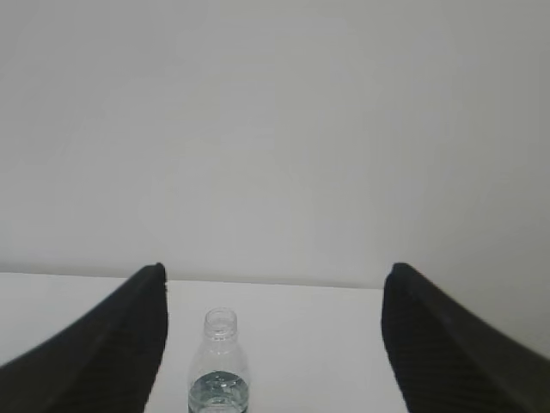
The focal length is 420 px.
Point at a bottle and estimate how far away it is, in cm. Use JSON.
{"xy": [221, 361], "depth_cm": 38.8}
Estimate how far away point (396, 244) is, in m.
0.698
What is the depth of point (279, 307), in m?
0.673
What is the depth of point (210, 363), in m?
0.389
